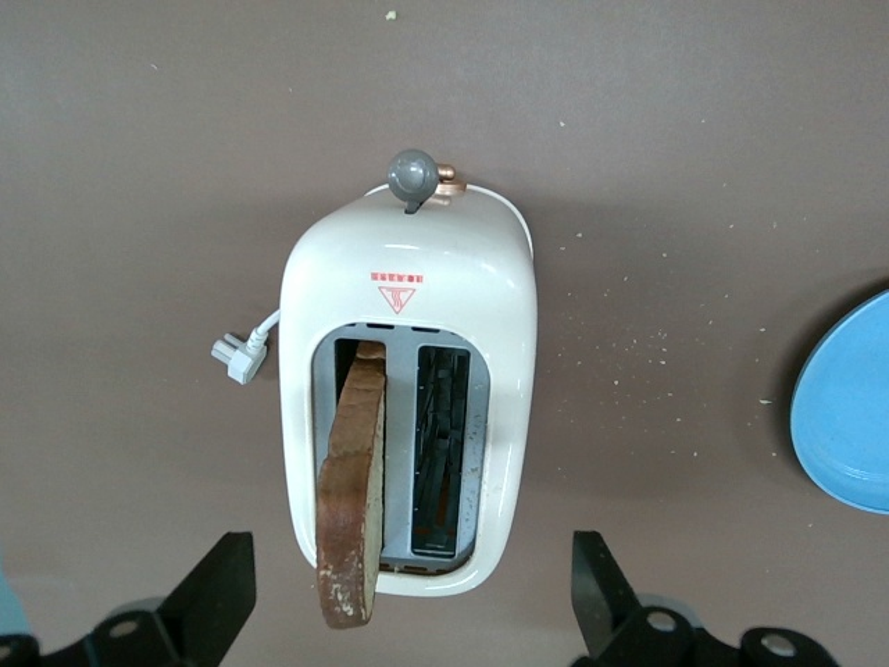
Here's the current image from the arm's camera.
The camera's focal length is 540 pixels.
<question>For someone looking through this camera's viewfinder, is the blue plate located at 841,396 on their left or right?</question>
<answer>right</answer>
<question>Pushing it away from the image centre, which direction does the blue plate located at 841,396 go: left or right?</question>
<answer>right</answer>
